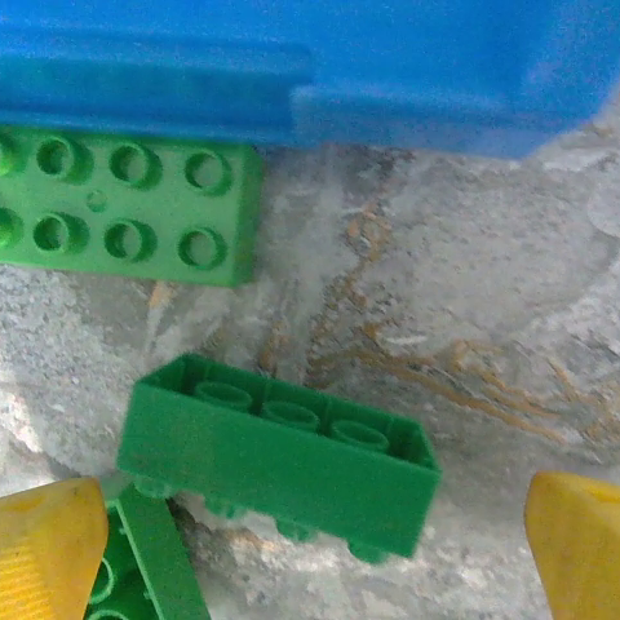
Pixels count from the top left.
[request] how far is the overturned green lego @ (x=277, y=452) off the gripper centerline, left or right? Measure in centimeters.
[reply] left: 0.8
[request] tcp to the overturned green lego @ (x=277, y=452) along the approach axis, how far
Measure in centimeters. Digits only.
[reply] 0.8
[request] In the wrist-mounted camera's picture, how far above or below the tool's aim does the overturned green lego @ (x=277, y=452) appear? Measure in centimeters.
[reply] up: 0.4
